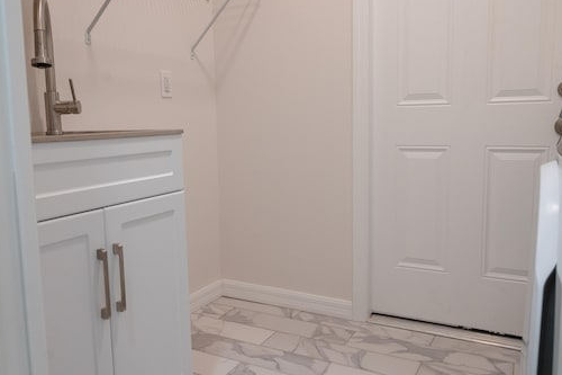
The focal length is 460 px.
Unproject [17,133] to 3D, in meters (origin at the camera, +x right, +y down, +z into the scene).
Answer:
(-0.36, -0.07, 0.61)

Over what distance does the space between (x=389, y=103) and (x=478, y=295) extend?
888 mm

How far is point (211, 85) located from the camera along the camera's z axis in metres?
2.29

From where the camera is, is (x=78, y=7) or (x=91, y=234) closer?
(x=91, y=234)

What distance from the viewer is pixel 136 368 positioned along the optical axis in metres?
1.24

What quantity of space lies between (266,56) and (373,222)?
92 cm

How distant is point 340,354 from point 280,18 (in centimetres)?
148

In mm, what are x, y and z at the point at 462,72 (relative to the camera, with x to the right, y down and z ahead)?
(729, -461, 1853)

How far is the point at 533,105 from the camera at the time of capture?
69.2 inches

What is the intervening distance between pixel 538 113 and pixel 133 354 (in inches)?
64.2

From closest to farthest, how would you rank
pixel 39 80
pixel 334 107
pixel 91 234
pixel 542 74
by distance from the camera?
pixel 91 234 → pixel 39 80 → pixel 542 74 → pixel 334 107

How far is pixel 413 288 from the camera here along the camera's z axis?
6.79 feet

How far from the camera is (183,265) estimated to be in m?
1.39

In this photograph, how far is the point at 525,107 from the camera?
177cm

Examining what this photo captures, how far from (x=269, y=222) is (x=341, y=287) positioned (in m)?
0.46

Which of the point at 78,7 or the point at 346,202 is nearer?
the point at 78,7

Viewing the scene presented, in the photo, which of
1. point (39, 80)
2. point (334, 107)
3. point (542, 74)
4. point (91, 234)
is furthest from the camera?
point (334, 107)

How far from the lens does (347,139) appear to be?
2.05m

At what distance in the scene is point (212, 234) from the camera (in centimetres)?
237

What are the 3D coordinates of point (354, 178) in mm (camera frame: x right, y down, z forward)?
(327, -41, 2056)

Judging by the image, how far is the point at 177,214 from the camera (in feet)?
4.46

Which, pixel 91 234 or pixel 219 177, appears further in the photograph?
pixel 219 177

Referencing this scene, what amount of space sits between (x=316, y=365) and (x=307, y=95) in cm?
114
